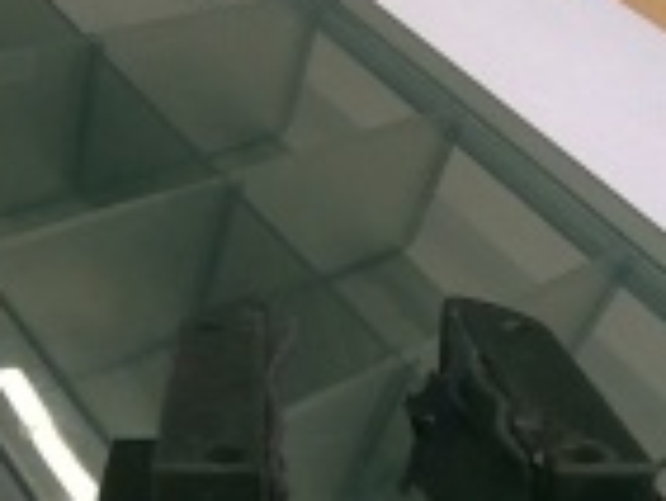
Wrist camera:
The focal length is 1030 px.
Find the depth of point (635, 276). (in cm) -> 20.1 cm
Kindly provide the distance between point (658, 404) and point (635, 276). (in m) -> 0.029 m
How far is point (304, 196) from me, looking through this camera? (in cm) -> 20.5 cm
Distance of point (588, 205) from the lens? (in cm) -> 20.8 cm
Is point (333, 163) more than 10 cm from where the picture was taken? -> Yes
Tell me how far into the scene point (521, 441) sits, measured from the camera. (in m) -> 0.083 m
